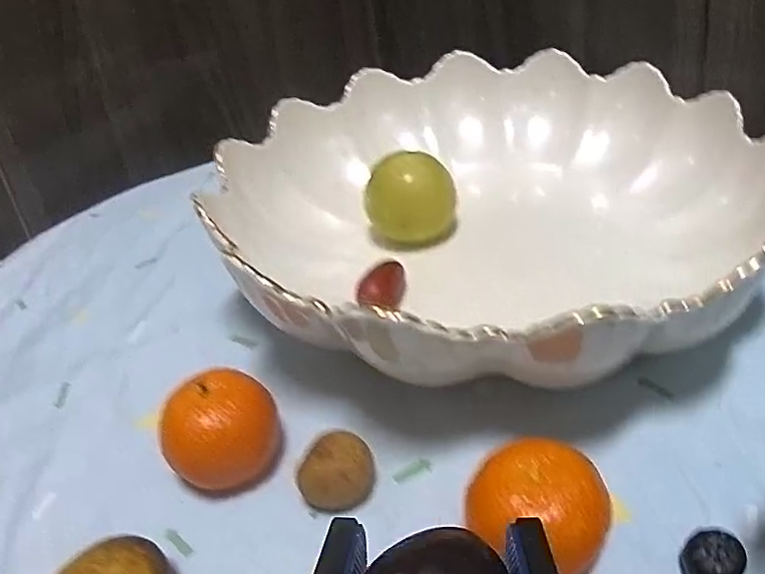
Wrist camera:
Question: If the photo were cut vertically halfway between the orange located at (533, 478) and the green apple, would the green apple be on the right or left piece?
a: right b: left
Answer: b

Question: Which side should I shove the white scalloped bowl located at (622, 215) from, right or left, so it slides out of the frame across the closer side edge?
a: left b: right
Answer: a

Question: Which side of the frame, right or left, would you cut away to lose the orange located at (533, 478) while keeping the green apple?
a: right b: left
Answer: a

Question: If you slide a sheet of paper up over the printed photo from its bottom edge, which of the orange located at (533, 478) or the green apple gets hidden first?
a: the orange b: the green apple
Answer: a

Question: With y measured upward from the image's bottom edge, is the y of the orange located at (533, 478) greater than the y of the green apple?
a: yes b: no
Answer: b

